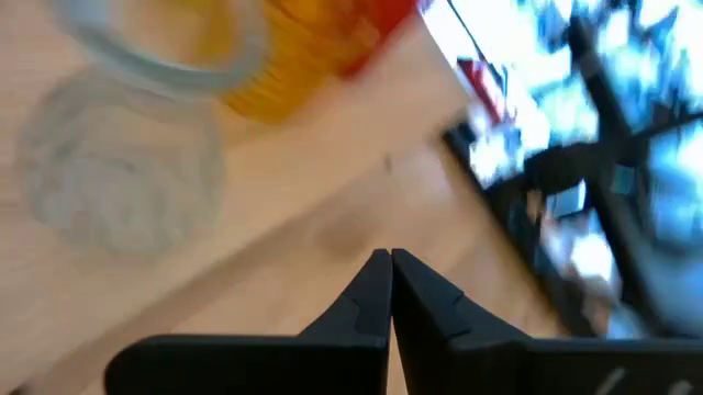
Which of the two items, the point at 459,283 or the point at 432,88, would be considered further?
the point at 459,283

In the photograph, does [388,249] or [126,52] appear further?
[388,249]

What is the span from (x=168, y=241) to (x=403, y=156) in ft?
1.27

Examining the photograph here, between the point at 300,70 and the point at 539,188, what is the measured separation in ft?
1.44

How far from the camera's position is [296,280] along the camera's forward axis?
34.1 cm

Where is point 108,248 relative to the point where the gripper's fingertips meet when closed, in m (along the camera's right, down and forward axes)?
(-0.109, 0.000, 0.032)

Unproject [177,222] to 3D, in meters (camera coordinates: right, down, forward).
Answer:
(-0.080, 0.010, 0.160)

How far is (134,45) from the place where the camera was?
0.18m

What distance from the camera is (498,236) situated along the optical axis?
1.844ft

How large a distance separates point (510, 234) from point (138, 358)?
60.2 centimetres

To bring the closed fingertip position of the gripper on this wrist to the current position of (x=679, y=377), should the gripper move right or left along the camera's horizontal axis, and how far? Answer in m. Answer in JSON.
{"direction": "right", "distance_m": 0.022}

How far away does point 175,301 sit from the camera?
27.7 cm

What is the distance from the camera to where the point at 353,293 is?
7.4cm

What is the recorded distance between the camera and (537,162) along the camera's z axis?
498mm

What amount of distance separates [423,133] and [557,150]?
0.923ft

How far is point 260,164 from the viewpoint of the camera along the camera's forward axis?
19.6 centimetres

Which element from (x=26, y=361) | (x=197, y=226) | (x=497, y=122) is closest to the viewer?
(x=26, y=361)

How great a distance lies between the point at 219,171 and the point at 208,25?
7.6 cm

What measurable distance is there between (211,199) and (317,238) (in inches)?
8.10

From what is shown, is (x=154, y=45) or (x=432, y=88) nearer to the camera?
(x=154, y=45)

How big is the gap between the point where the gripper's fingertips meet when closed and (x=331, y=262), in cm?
26.7

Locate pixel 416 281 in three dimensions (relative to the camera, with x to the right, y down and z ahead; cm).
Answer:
(1.4, 1.8, 8.2)

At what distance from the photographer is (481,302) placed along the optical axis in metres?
0.48

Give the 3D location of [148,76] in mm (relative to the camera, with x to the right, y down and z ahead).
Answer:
(-103, -63, 177)

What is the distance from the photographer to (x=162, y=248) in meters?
0.15

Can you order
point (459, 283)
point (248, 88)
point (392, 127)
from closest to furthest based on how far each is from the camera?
point (248, 88), point (392, 127), point (459, 283)

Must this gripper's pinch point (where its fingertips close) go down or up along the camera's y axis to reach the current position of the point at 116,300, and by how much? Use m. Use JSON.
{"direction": "down", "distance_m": 0.019}
